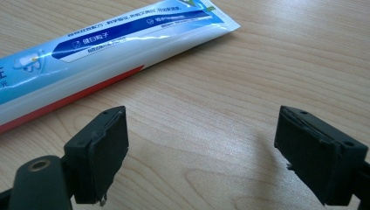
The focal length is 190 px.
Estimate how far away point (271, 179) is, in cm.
10.3
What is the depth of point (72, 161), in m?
0.06
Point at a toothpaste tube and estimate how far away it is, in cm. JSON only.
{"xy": [108, 48], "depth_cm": 11.4}
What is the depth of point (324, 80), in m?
0.13
